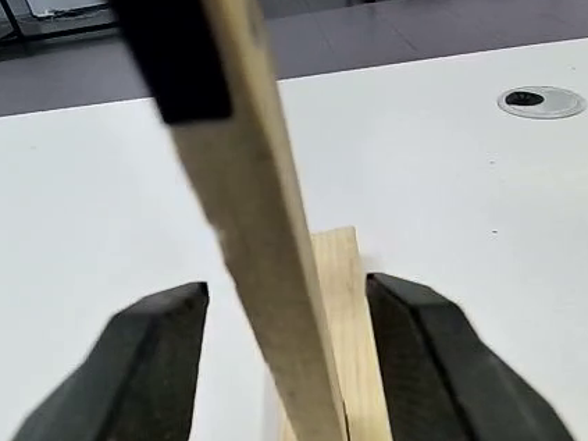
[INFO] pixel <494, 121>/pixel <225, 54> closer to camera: pixel <225, 54>
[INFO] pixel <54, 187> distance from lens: 35.8 centimeters
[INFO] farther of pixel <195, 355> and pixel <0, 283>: pixel <0, 283>
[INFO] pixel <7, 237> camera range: 30.4 centimeters
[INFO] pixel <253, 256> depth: 6.2 centimeters
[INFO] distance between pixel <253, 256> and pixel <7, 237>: 32.1 centimeters
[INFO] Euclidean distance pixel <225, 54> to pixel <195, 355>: 5.9 centimeters
